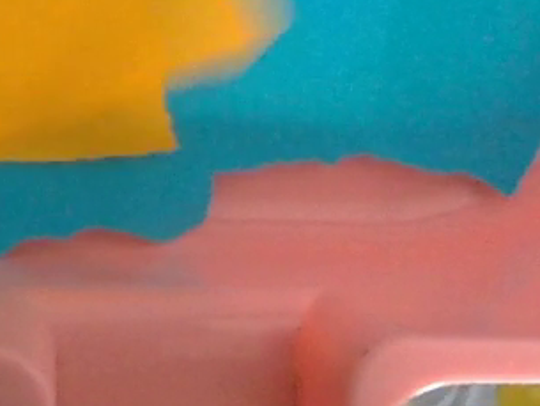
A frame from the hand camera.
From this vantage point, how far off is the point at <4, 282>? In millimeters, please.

Around 66 mm

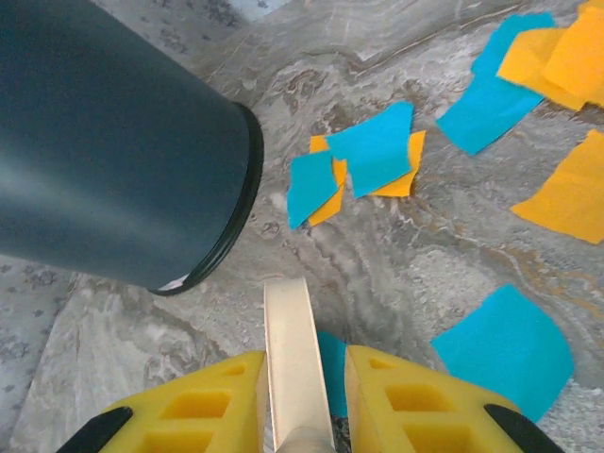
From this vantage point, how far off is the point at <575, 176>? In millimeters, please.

Around 185 mm

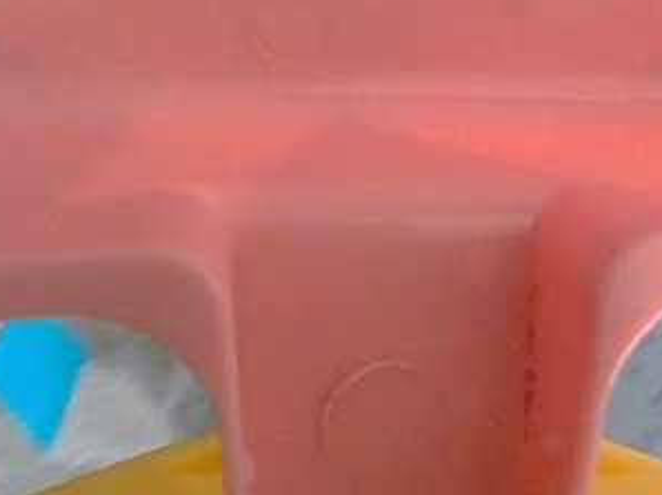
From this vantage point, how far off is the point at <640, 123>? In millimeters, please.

Around 77 mm

